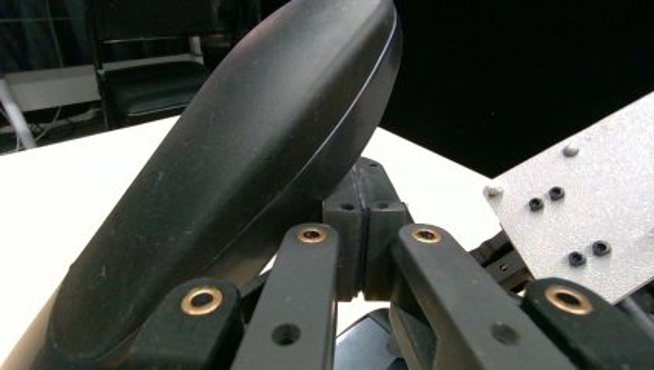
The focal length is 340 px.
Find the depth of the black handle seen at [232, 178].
~7.9 centimetres
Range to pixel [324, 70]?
~8.2 centimetres
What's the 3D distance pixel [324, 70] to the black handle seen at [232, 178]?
~3.5 centimetres
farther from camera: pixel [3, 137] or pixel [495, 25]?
pixel [3, 137]
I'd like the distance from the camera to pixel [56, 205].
~31.8 centimetres
